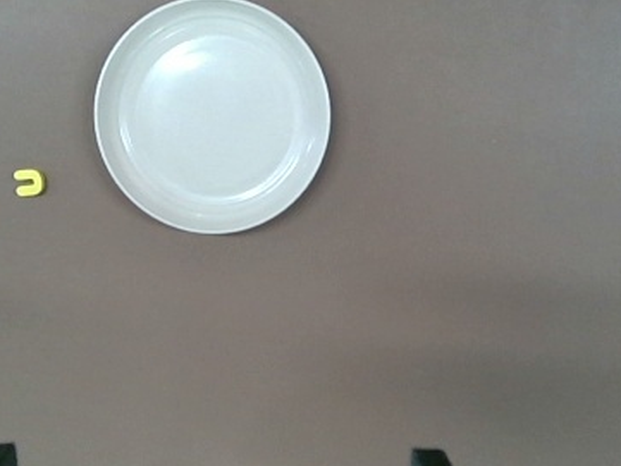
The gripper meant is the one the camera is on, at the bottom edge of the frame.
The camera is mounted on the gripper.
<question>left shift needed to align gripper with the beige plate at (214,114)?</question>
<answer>yep</answer>
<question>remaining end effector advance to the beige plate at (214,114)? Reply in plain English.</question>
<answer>Along the tool axis, the beige plate at (214,114) sits beyond the tool tip by 43.1 centimetres.</answer>
